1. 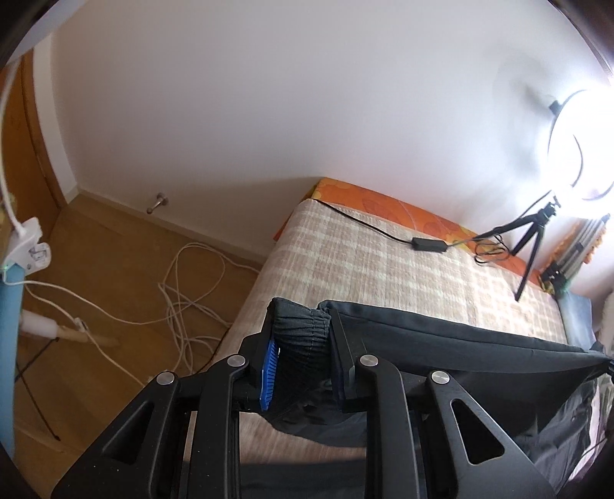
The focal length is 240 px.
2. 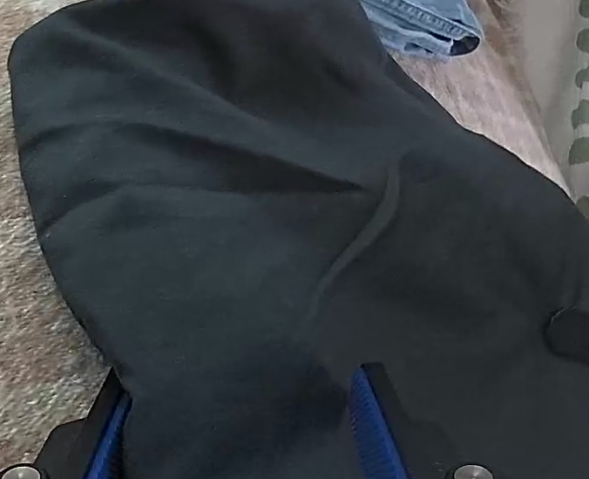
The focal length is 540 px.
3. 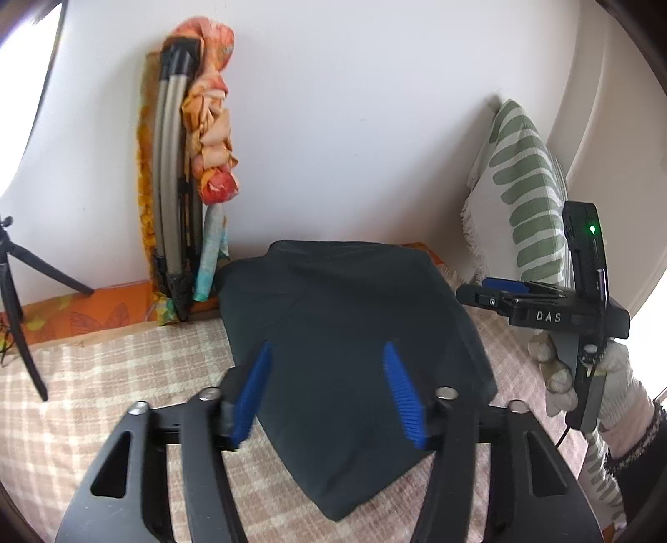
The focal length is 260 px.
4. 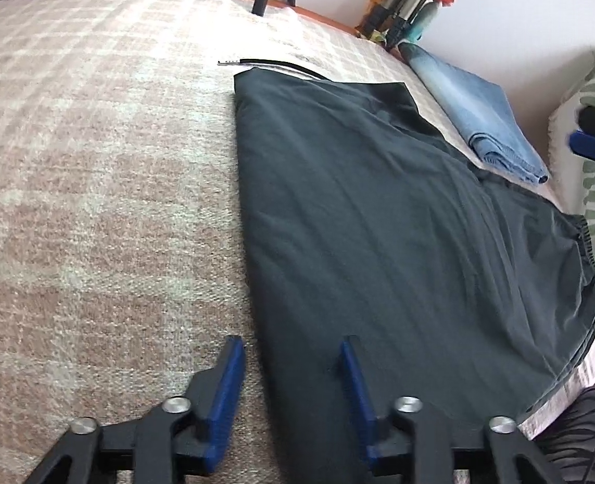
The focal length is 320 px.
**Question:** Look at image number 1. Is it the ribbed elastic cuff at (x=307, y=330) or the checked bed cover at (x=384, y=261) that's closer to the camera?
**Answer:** the ribbed elastic cuff

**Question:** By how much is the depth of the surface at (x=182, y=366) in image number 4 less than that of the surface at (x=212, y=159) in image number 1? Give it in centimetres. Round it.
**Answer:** 37 cm

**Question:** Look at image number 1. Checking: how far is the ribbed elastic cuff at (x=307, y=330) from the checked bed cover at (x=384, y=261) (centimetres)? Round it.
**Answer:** approx. 24 cm

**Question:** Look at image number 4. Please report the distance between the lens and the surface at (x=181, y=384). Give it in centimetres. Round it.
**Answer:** approx. 11 cm

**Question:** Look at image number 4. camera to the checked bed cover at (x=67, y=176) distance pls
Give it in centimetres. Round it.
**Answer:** approx. 14 cm

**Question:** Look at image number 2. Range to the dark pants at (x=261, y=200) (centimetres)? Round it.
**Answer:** approx. 14 cm

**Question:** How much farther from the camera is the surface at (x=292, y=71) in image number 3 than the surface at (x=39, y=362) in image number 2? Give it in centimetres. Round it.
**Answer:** 11 cm

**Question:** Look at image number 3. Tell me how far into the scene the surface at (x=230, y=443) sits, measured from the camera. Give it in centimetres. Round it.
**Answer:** approx. 6 cm

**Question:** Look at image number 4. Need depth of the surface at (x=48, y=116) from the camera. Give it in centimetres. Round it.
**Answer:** approx. 15 cm

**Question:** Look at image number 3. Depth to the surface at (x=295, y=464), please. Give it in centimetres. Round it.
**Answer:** approx. 16 cm

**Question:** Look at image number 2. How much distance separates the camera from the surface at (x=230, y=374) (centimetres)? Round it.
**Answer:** approx. 11 cm

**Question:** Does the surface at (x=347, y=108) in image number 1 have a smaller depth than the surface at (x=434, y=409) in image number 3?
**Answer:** no

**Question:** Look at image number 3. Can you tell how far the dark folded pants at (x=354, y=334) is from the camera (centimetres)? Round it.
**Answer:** approx. 24 cm

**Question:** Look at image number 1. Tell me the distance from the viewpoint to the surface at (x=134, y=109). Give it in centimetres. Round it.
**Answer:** approx. 41 cm

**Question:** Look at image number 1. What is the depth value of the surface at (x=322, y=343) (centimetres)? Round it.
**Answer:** approx. 11 cm

